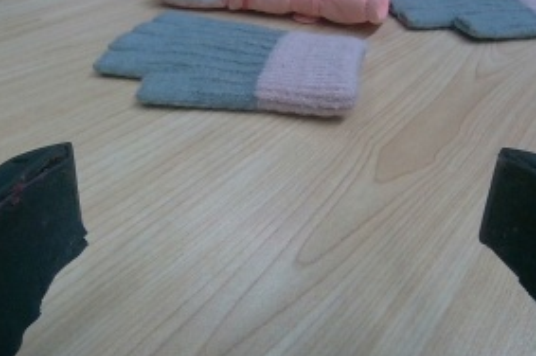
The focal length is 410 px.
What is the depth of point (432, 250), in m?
0.155
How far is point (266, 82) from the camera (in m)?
0.224
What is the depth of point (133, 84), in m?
0.246
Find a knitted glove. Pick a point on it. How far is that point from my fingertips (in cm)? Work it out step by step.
Where the fingertips would meet: pixel (277, 173), depth ≈ 11.4 cm
Knitted glove: pixel (216, 65), depth ≈ 24.3 cm
Forward = object depth - fingertip depth = 24.3 - 11.4 = 12.9 cm
Right of the fingertips ≈ -2.5 cm
Down from the fingertips ≈ -5.5 cm
Distance = sqrt(forward^2 + right^2 + down^2) = sqrt(12.9^2 + (-2.5)^2 + (-5.5)^2) = 14.2 cm
